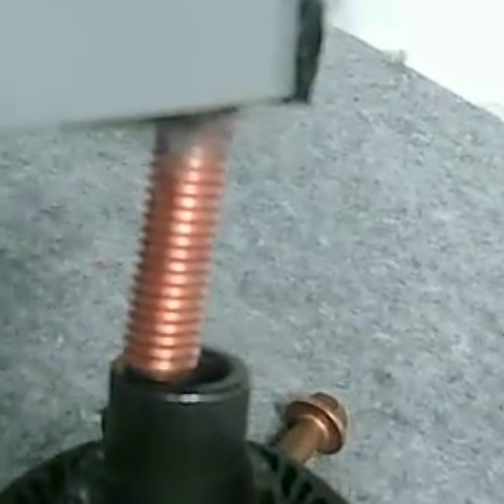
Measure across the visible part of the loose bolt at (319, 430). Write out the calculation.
Physical span ≈ 2.1 cm
Endpoints: (282, 418), (346, 440)
Span in the image = √((346 − 282)² + (440 − 418)²) = 68 px
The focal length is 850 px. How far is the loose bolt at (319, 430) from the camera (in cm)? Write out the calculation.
Distance = focal length × physical span ÷ span in the image = 850 × 2.1 ÷ 68 = 26.2 cm
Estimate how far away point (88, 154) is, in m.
0.350
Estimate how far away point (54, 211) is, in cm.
31.7
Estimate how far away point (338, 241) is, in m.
0.348
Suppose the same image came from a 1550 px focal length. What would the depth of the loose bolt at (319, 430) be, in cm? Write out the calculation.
Distance = focal length × physical span ÷ span in the image = 1550 × 2.1 ÷ 68 = 47.9 cm
